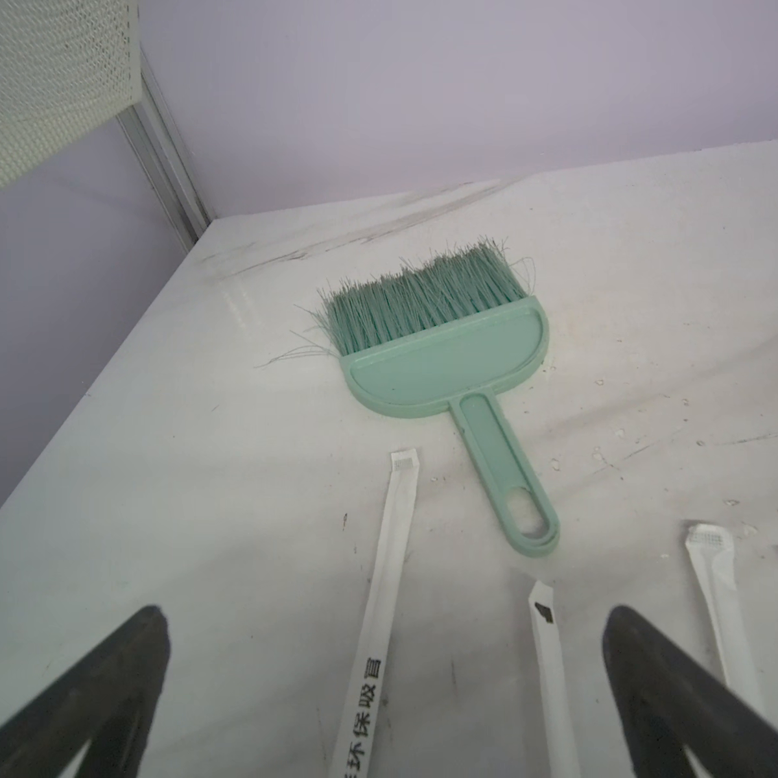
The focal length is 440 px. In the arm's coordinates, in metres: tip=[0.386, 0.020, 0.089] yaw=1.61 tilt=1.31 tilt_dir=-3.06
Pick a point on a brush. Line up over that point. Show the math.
Brush: pixel (443, 351)
Spot straight below the gripper: (432, 718)
Gap right in the picture ≈ 0.020 m
Gap up in the picture ≈ 0.156 m
Picture right, in the arm's axes = (cos(yaw), sin(yaw)) = (cos(1.61), sin(1.61)) = (-0.039, 0.999)
Picture up, in the arm's axes = (-sin(yaw), cos(yaw)) = (-0.999, -0.039)
Move = gap right × picture right + gap up × picture up = 0.020 × (-0.039, 0.999) + 0.156 × (-0.999, -0.039) = (-0.157, 0.014) m
Goal = tip + move = (0.386, 0.020) + (-0.157, 0.014) = (0.229, 0.034) m
Distance to move = √((-0.157)² + 0.014²) = 0.158 m
Lined up already (within 0.02 m)? 0.158 ≥ 0.02, so no
